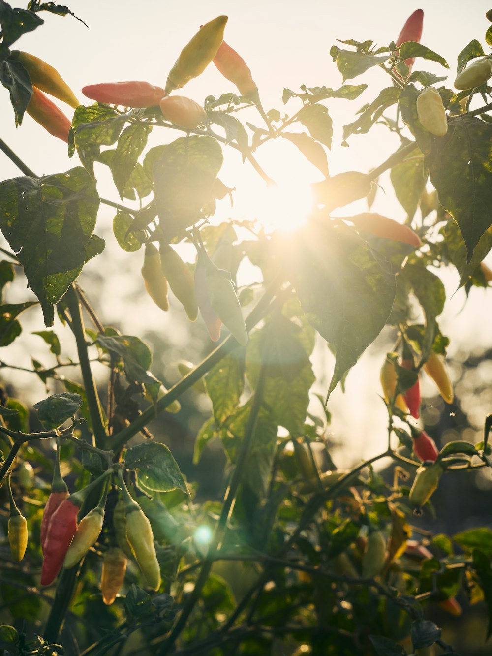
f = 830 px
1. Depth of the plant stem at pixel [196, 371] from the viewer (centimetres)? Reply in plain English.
49.5 centimetres from the camera.
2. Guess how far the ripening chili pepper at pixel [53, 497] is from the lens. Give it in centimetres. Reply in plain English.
Roughly 42.7 centimetres from the viewpoint.
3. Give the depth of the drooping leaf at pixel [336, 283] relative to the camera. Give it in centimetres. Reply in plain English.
43.6 centimetres.
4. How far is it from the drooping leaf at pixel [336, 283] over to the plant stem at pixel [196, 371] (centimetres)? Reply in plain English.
Looks like 10.9 centimetres.
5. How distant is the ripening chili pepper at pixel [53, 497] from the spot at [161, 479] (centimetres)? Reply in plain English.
Approximately 5.6 centimetres.
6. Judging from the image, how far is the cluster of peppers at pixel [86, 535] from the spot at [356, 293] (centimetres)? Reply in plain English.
Roughly 18.4 centimetres in a straight line.
